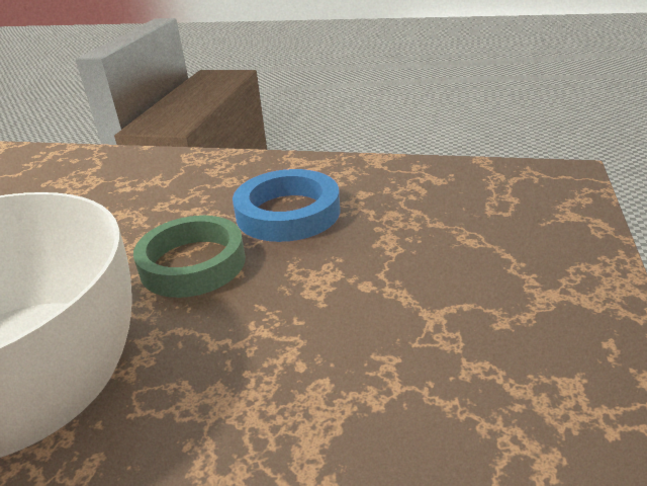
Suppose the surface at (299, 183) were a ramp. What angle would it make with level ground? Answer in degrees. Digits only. 90
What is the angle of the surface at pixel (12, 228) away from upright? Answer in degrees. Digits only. 5
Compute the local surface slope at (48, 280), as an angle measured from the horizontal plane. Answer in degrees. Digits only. 66
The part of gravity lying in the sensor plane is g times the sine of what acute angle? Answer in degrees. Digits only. 57
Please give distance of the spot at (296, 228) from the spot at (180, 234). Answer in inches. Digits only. 5
